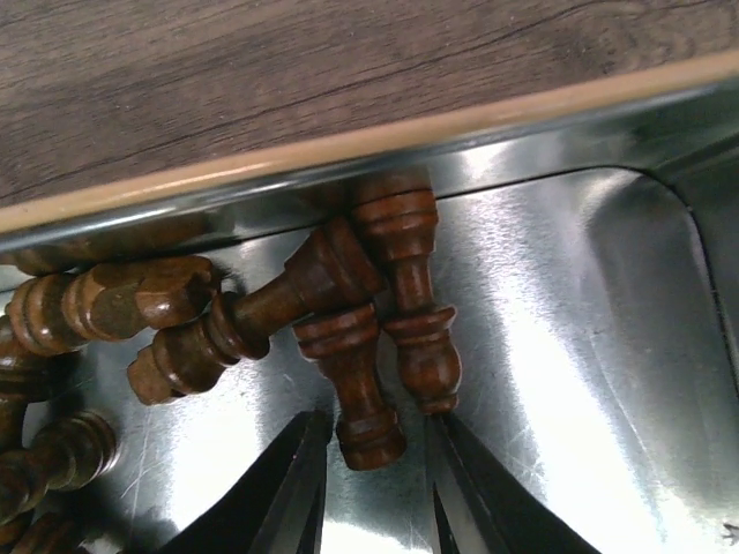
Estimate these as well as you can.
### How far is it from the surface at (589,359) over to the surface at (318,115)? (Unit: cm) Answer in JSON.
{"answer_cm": 8.1}

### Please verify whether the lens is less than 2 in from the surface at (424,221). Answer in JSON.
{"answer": false}

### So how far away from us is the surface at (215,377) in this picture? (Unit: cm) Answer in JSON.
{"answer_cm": 9.5}

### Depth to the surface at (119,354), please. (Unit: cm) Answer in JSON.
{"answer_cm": 10.5}

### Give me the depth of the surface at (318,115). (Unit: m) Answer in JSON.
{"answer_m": 0.105}

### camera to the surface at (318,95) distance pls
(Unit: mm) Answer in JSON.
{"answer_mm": 105}

